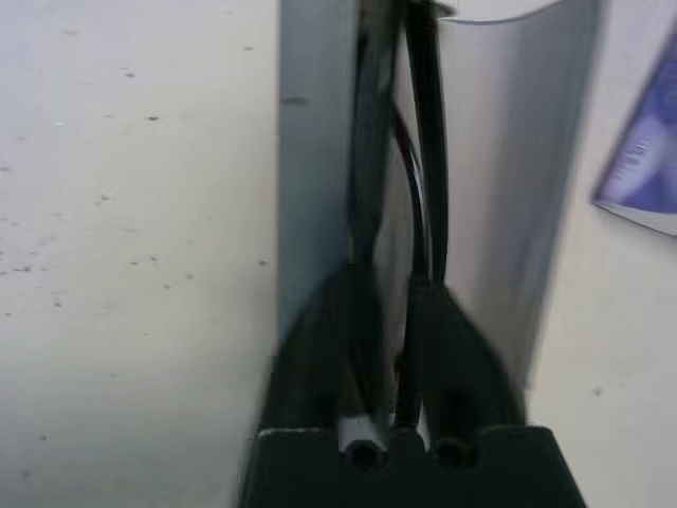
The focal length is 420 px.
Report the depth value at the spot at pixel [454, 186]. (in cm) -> 16.9
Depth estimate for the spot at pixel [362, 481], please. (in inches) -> 2.2
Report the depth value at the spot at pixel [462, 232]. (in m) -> 0.176
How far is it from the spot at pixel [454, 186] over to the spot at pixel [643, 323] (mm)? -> 141
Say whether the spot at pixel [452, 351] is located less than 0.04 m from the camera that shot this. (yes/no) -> no
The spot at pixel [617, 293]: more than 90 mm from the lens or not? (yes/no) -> yes
